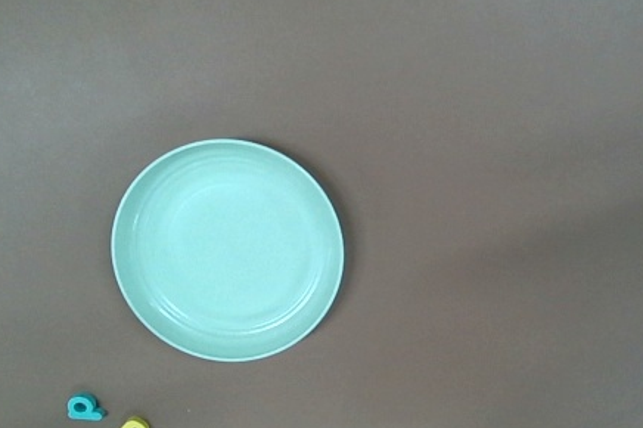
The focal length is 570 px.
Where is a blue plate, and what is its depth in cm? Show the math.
Position in the image: (227, 239)
Endpoints: (112, 250), (342, 250)
Apparent span = 342 - 112 = 230 px
True span ≈ 19.9 cm
Distance = focal length × true span / apparent span = 570 × 19.9 / 230 = 49.3 cm
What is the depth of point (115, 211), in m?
0.504
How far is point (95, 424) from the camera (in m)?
0.558
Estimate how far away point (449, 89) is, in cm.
48.7
